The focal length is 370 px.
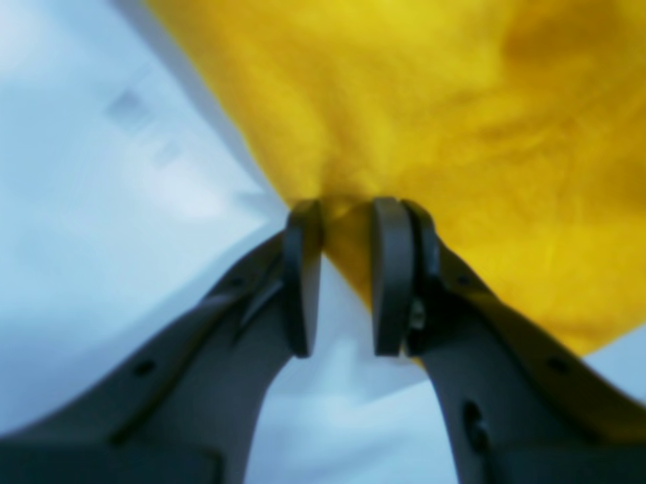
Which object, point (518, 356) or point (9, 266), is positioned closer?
point (518, 356)

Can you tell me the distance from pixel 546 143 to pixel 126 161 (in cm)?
13.7

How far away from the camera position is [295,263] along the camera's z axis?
89mm

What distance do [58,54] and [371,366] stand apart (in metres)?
0.15

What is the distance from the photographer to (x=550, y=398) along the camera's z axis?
0.165 ft

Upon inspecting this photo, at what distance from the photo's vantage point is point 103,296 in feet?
0.48

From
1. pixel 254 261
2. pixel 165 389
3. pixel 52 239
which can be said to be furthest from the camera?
pixel 52 239

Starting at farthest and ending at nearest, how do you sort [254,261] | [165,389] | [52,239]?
[52,239] > [254,261] > [165,389]

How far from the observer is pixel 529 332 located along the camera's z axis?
0.214ft

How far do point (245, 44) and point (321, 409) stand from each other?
0.14 m

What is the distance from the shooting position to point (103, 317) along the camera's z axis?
0.494 feet

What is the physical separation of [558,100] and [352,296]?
0.09m

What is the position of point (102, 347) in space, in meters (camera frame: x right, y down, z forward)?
(-0.089, 0.043, 0.155)

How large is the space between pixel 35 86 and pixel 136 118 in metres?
0.03

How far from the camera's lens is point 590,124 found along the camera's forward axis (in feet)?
0.35

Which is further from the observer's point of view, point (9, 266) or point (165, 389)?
point (9, 266)

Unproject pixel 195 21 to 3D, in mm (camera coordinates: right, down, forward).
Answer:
(-37, -64, 111)

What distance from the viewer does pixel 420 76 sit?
0.10 metres

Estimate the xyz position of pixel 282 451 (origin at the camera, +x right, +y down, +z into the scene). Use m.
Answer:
(-0.017, 0.092, 0.162)

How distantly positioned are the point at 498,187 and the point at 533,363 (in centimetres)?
7.1

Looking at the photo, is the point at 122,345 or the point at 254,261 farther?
the point at 122,345

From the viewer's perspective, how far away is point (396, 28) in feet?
0.34

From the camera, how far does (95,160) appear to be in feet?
0.43
